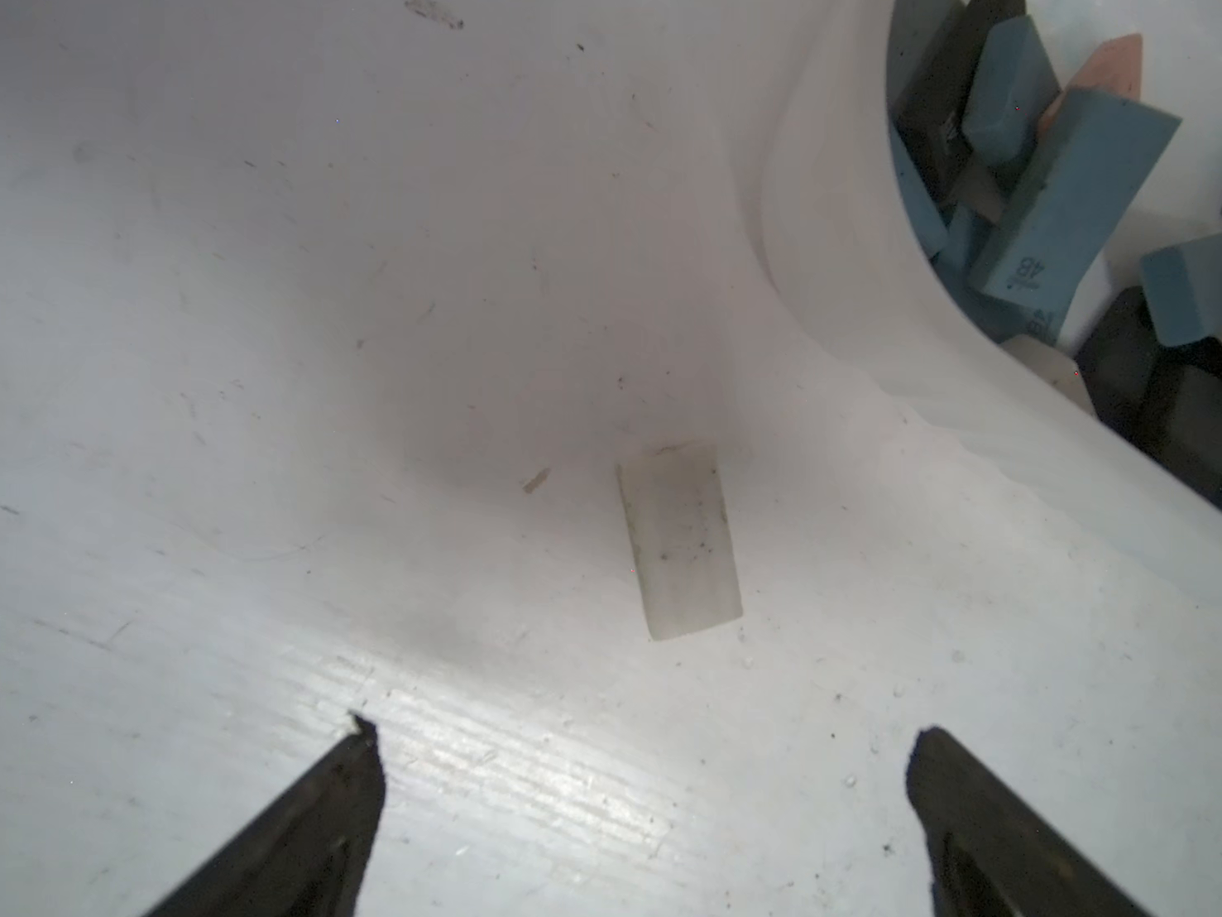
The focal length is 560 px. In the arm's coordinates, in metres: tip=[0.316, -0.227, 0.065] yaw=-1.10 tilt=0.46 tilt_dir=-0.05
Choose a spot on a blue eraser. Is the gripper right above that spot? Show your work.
Blue eraser: at (1190, 273)
Going straight down, the gripper lands at: (590, 631)
Error right in the picture ~ 0.160 m
Error up in the picture ~ 0.088 m
Picture right, in the arm's axes = (cos(yaw), sin(yaw)) = (cos(-1.10), sin(-1.10)) = (0.454, -0.891)
Picture up, in the arm's axes = (-sin(yaw), cos(yaw)) = (0.891, 0.454)
Move = error right * picture right + error up * picture up = 0.160 * (0.454, -0.891) + 0.088 * (0.891, 0.454) = (0.151, -0.103) m
Goal = tip + move = (0.316, -0.227) + (0.151, -0.103) = (0.467, -0.330) m
Distance to move = sqrt(0.151**2 + (-0.103)**2) = 0.183 m
Lined up (within 0.02 m)? 0.183 >= 0.02, so no
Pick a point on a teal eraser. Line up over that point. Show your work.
Teal eraser: at (1013, 84)
Going straight down, the gripper lands at: (590, 631)
Error right in the picture ~ 0.096 m
Error up in the picture ~ 0.125 m
Picture right, in the arm's axes = (cos(yaw), sin(yaw)) = (cos(-1.10), sin(-1.10)) = (0.454, -0.891)
Picture up, in the arm's axes = (-sin(yaw), cos(yaw)) = (0.891, 0.454)
Move = error right * picture right + error up * picture up = 0.096 * (0.454, -0.891) + 0.125 * (0.891, 0.454) = (0.155, -0.029) m
Goal = tip + move = (0.316, -0.227) + (0.155, -0.029) = (0.471, -0.256) m
Distance to move = sqrt(0.155**2 + (-0.029)**2) = 0.158 m
Lined up before moving (within 0.02 m)? 0.158 >= 0.02, so no
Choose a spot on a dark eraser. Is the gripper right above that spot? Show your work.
Dark eraser: at (931, 108)
Going straight down, the gripper lands at: (590, 631)
Error right in the picture ~ 0.083 m
Error up in the picture ~ 0.124 m
Picture right, in the arm's axes = (cos(yaw), sin(yaw)) = (cos(-1.10), sin(-1.10)) = (0.454, -0.891)
Picture up, in the arm's axes = (-sin(yaw), cos(yaw)) = (0.891, 0.454)
Move = error right * picture right + error up * picture up = 0.083 * (0.454, -0.891) + 0.124 * (0.891, 0.454) = (0.148, -0.018) m
Goal = tip + move = (0.316, -0.227) + (0.148, -0.018) = (0.464, -0.245) m
Distance to move = sqrt(0.148**2 + (-0.018)**2) = 0.149 m
Lined up (within 0.02 m)? 0.149 >= 0.02, so no
